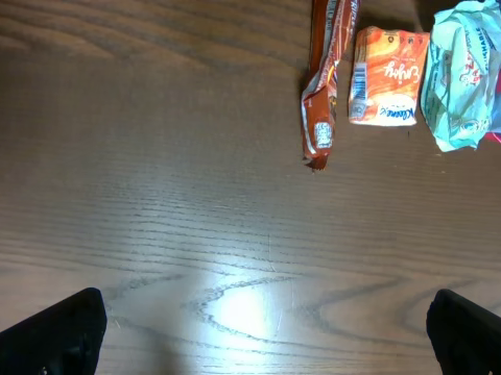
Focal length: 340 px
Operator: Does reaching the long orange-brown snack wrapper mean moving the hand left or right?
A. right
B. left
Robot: A. right
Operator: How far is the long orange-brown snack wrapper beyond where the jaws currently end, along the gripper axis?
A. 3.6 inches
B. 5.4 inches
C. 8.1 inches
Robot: C. 8.1 inches
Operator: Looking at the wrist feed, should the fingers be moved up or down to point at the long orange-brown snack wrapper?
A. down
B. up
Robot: B. up
